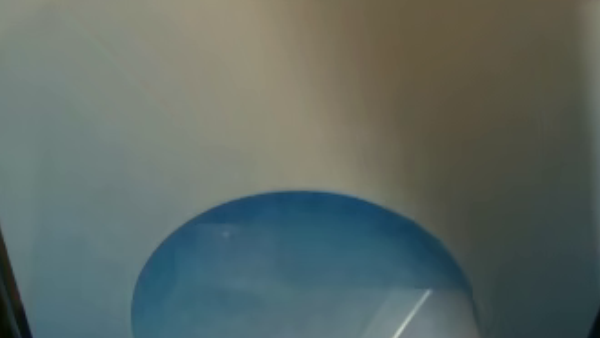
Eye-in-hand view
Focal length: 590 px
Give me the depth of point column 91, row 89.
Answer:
approx. 0.07 m
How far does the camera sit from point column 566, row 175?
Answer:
approx. 0.07 m
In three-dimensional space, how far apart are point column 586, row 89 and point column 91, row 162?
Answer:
approx. 0.06 m
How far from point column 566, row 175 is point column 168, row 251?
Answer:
approx. 0.05 m
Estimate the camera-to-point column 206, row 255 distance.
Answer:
approx. 0.07 m
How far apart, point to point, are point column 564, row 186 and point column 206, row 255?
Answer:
approx. 0.04 m
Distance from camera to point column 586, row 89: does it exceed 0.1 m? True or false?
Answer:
false
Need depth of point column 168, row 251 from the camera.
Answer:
approx. 0.07 m
